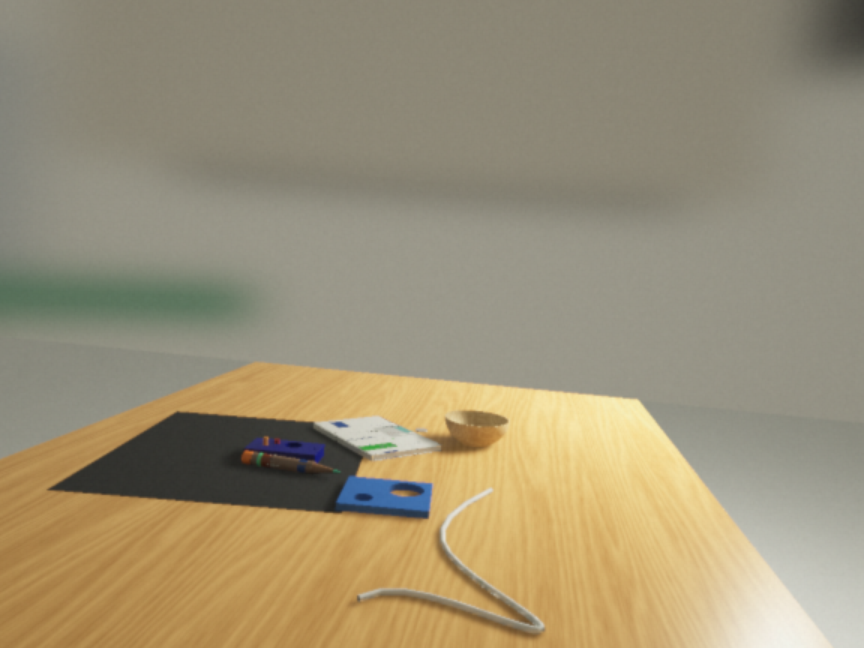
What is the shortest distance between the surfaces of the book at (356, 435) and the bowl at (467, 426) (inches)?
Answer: 1.4 inches
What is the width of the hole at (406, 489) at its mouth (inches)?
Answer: 1.9 inches
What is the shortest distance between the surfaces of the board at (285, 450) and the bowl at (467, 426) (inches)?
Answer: 8.6 inches
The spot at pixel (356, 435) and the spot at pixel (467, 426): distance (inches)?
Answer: 7.2 inches
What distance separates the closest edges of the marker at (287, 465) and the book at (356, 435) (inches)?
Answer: 3.5 inches
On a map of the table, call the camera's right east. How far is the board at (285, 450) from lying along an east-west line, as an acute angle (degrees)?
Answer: 4 degrees
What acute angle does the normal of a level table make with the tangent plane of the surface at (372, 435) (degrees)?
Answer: 90 degrees
